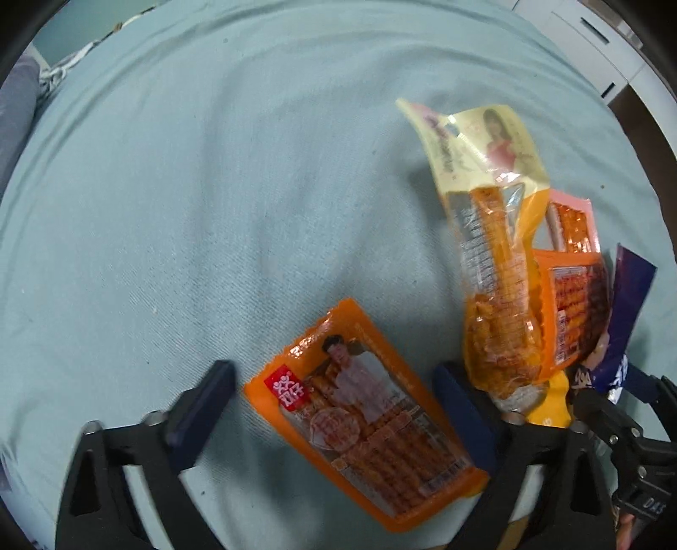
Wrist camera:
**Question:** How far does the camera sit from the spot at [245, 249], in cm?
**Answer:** 11.7

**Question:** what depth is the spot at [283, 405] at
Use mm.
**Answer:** 103

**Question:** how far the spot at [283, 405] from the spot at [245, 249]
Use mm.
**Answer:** 72

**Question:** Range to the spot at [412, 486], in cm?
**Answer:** 9.4

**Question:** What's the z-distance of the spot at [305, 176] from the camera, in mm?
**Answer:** 123

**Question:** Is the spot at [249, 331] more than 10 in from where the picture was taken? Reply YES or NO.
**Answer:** NO

